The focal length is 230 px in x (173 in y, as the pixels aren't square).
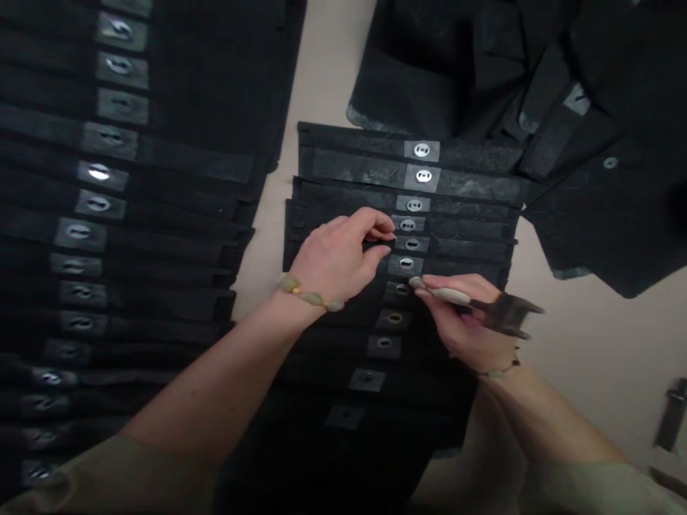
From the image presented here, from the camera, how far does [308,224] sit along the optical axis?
250mm

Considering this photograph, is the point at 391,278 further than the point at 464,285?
Yes

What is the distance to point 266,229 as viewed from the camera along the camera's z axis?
0.257 m

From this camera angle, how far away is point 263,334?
187 millimetres

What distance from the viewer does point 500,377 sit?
186 millimetres

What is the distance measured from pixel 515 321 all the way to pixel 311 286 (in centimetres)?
14.6

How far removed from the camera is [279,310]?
0.618ft

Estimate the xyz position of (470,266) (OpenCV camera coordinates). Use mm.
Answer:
(155, 15, 258)

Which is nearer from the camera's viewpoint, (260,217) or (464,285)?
(464,285)

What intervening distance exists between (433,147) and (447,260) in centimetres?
17.0

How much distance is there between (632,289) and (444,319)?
31.3 cm

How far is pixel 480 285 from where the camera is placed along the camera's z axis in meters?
0.184

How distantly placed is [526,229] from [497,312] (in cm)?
20.5

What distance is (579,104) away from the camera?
231 millimetres

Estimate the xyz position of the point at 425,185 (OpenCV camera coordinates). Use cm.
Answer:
(9.4, -10.9, 24.8)

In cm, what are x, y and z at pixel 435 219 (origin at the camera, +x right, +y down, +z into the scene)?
(10.6, -5.9, 25.0)

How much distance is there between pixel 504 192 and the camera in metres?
0.248

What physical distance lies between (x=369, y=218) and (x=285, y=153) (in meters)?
0.138

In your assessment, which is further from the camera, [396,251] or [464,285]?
[396,251]

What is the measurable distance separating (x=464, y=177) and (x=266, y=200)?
0.224m

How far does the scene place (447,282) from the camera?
19.0 centimetres
